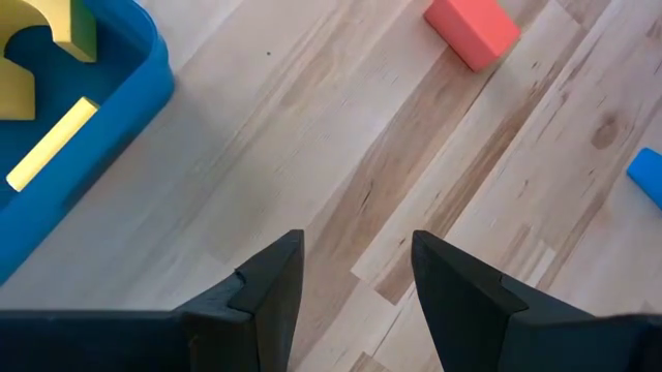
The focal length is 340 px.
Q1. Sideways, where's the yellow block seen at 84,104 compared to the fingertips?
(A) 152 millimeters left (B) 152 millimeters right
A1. (A)

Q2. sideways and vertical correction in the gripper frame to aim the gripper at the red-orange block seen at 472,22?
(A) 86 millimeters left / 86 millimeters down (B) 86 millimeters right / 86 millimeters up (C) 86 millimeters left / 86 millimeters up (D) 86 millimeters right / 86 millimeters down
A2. (B)

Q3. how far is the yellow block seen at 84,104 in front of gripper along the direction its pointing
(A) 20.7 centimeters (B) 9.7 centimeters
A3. (B)

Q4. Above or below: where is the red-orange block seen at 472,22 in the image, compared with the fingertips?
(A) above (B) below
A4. (A)

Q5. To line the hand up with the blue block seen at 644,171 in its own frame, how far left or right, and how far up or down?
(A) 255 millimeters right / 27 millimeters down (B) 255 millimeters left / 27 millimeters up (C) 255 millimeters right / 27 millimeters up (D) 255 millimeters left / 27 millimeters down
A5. (A)

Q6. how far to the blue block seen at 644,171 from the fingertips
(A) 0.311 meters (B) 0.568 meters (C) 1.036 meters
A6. (A)

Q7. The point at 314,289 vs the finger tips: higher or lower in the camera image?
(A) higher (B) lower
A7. (B)

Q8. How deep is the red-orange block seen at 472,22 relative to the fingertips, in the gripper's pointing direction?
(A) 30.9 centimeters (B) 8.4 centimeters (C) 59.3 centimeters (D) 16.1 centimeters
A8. (D)

